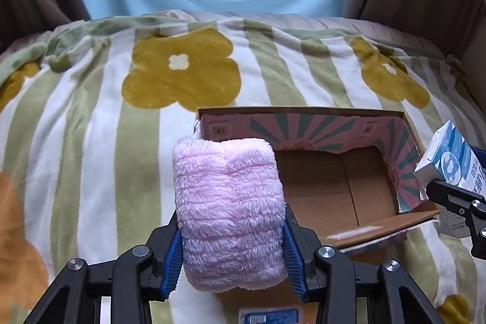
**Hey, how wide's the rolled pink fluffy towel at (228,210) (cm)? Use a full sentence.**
Edge to edge, the rolled pink fluffy towel at (228,210) spans 4.8 cm.

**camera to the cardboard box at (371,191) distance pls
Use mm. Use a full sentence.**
In camera coordinates, the cardboard box at (371,191) has a depth of 324 mm.

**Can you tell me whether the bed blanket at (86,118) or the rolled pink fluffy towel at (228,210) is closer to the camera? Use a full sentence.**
Measured from the camera, the closer of the bed blanket at (86,118) and the rolled pink fluffy towel at (228,210) is the rolled pink fluffy towel.

